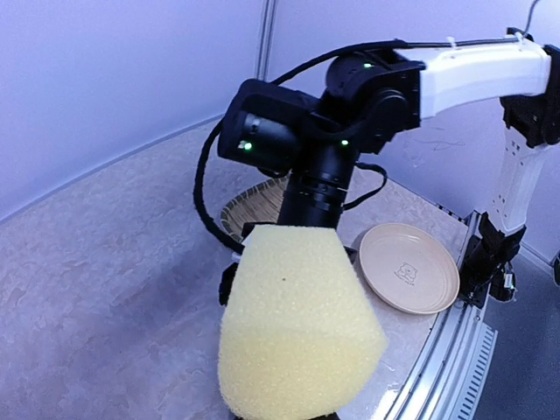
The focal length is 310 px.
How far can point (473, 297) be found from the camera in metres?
0.475

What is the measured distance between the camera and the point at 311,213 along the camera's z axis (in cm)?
26.4

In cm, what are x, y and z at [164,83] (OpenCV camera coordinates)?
(-27.9, -30.6, 66.5)

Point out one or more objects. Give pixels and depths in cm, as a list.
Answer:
- sponge (297,324): 5.6 cm

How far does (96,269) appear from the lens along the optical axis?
42.6 centimetres

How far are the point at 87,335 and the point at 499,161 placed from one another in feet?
2.893

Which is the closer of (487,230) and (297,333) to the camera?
(297,333)

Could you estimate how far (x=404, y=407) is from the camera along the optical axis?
1.106ft

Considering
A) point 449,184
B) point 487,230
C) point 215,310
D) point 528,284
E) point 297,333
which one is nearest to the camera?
point 297,333

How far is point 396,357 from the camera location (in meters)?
0.394

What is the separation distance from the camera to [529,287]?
51.9cm

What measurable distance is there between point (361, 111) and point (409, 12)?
57.3 cm

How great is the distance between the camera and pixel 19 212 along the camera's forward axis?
0.481 m

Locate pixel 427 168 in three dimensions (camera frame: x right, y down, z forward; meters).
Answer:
(0.381, -0.110, 0.739)

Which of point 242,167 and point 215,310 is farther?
point 242,167

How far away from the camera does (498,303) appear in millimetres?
482

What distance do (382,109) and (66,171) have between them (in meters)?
0.650

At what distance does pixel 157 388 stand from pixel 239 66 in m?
0.821
